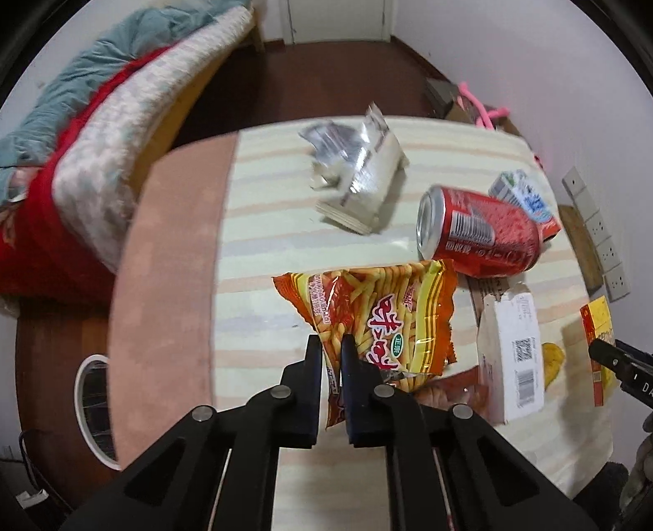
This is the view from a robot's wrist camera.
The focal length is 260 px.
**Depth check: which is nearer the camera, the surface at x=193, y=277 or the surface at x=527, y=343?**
The surface at x=527, y=343 is the nearer one.

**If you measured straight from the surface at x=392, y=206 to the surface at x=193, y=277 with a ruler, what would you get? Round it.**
About 21 cm, straight-line.

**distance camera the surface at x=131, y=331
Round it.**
Depth: 21 cm.

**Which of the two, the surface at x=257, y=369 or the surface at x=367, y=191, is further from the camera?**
The surface at x=367, y=191, I'd say.

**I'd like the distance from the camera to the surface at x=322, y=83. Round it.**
It's about 118 cm away.

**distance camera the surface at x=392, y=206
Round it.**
Somewhere near 25 cm.

